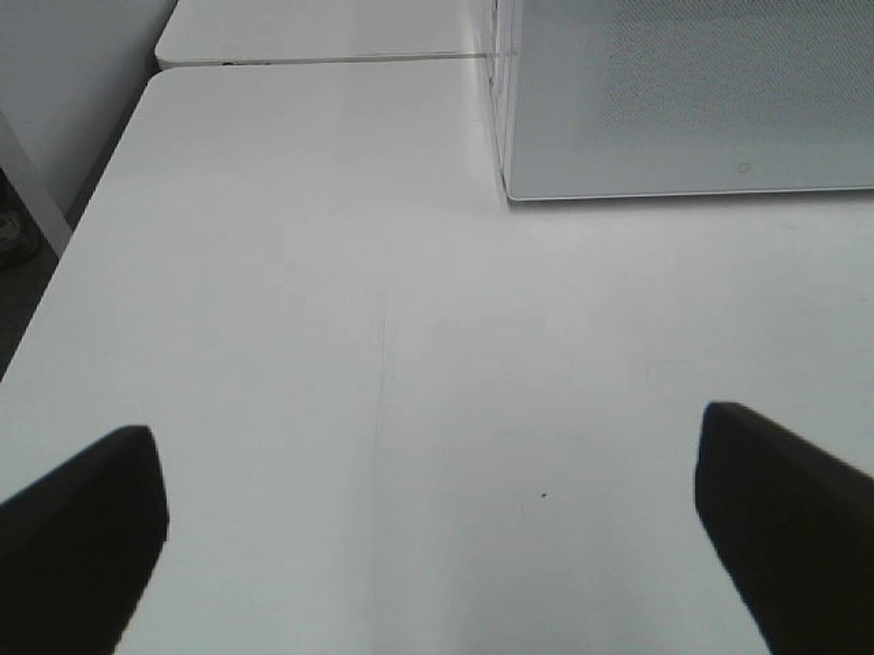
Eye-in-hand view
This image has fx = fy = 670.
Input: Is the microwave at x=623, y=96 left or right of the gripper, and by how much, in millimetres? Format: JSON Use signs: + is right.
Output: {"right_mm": 127}
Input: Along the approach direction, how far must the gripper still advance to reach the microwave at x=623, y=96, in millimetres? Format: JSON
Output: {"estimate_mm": 351}
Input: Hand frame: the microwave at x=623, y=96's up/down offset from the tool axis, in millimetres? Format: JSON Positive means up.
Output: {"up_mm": 39}
